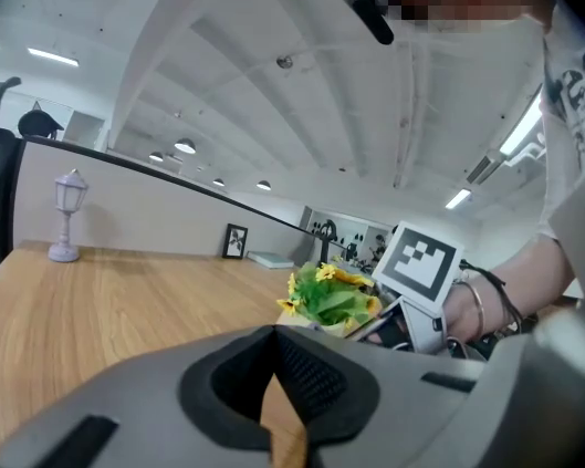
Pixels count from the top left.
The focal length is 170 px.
deeper object, the spot at column 258, row 322 vs the spot at column 295, row 321: The spot at column 258, row 322
the spot at column 209, row 235 depth (from camera): 0.602 meters
sensor-to-spot at column 345, row 320 distance: 0.235 meters
straight-line distance the spot at column 345, row 320 to the spot at column 258, row 322: 0.166 meters
nearest to cam (the spot at column 292, row 339|the spot at column 210, row 99): The spot at column 292, row 339
range the spot at column 295, row 321 to the spot at column 210, row 99: 4.059 meters
